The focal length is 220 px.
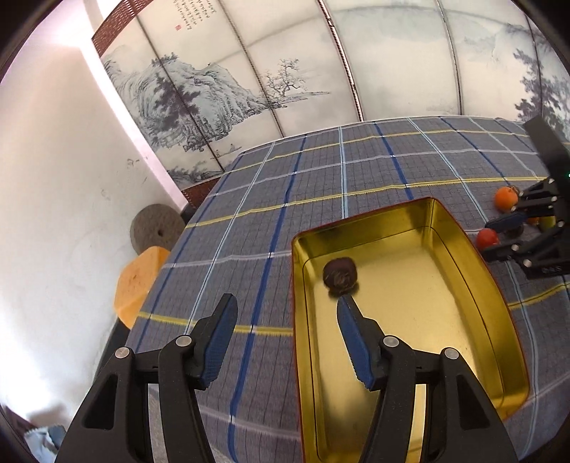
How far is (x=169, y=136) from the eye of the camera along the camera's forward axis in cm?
125.0

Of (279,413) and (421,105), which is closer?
(279,413)

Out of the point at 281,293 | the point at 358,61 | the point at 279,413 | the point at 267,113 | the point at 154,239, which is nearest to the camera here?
the point at 279,413

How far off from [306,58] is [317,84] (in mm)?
136

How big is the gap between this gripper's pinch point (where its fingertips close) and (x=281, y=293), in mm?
129

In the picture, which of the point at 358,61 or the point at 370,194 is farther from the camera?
the point at 358,61

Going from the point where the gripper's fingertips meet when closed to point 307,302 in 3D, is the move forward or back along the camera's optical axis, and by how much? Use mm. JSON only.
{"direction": "forward", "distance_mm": 99}

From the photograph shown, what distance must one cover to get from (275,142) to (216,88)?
29.15 inches

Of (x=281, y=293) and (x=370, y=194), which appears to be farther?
(x=370, y=194)

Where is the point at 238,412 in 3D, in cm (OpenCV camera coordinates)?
(-4.7, 17.2, 16.7)

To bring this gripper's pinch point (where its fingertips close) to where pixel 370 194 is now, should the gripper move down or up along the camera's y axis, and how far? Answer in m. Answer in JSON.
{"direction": "up", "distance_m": 0.108}

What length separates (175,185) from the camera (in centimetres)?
159.1

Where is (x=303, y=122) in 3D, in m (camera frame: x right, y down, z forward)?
(0.091, -0.610, 1.011)

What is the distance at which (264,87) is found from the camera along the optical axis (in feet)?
3.112

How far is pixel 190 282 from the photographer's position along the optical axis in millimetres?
330

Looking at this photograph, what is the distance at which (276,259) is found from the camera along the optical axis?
0.974 feet

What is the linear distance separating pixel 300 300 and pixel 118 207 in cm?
158.5

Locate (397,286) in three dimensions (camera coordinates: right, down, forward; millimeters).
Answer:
(118, 48, 207)

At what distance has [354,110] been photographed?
0.808 meters

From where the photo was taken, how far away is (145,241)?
1324 mm

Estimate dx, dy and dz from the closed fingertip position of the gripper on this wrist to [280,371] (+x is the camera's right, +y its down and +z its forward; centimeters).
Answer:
(-0.5, 9.5, 5.9)

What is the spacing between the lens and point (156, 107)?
107.4cm

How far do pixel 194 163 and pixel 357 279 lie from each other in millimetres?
1514

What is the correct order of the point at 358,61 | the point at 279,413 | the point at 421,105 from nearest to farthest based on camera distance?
the point at 279,413
the point at 358,61
the point at 421,105

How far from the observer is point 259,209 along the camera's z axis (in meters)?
0.399

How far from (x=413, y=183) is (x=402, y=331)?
0.240m

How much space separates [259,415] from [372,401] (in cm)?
10.6
